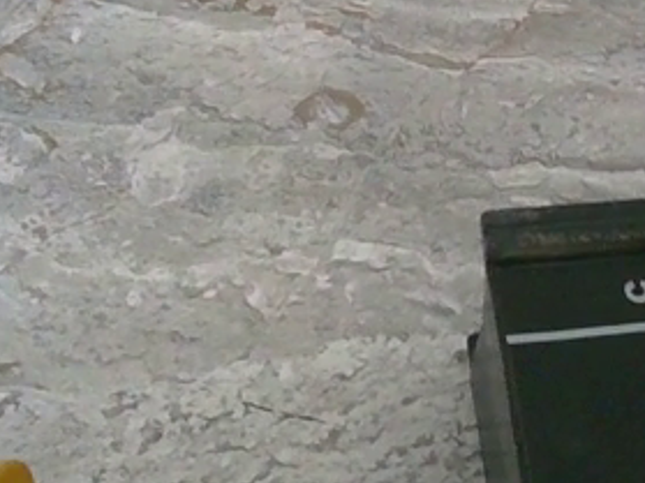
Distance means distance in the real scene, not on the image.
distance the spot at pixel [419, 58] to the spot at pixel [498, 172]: 4 centimeters.
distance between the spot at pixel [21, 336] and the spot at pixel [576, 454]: 10 centimeters.
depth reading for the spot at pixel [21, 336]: 17 centimeters.
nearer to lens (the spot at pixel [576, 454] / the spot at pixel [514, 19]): The spot at pixel [576, 454].
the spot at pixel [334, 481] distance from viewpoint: 15 centimeters.
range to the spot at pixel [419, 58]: 20 centimeters.
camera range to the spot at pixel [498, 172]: 18 centimeters.
